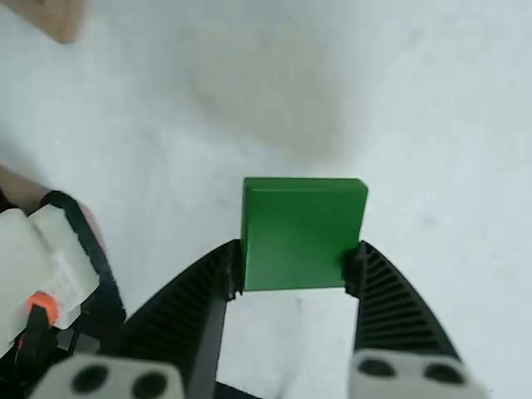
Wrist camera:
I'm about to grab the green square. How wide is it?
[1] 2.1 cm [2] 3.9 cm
[2] 3.9 cm
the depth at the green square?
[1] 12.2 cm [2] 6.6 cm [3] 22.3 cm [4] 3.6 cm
[1] 12.2 cm
